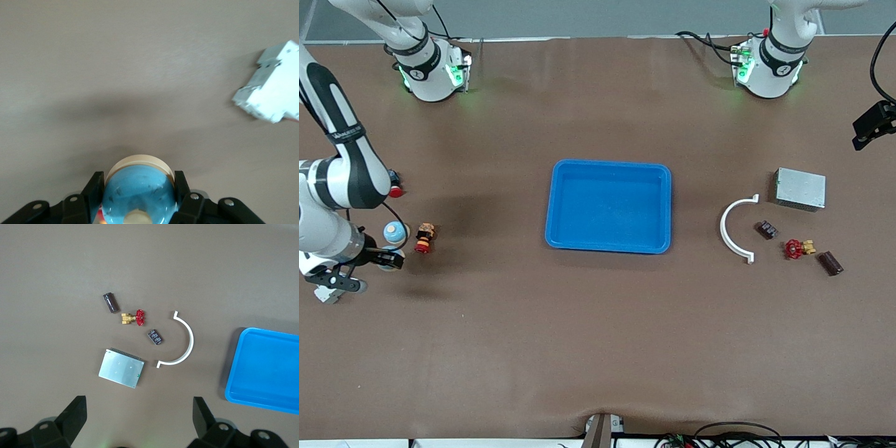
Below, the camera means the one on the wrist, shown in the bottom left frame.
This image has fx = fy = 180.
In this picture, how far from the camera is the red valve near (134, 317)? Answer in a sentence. The photo places the red valve near (134, 317) at a depth of 58 cm.
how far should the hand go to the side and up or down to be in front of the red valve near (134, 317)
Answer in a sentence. To point right at the red valve near (134, 317), I need to shift 4 cm to the left and 9 cm up.
